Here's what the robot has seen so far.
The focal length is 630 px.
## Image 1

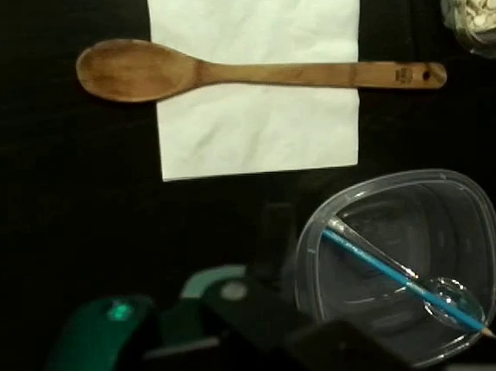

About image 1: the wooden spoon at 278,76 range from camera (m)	0.512
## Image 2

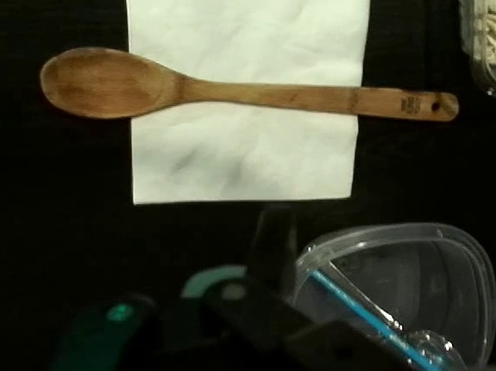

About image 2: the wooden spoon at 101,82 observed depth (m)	0.438
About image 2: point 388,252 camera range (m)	0.502
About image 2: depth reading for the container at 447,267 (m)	0.465
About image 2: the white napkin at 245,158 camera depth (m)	0.472
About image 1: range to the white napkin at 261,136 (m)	0.520
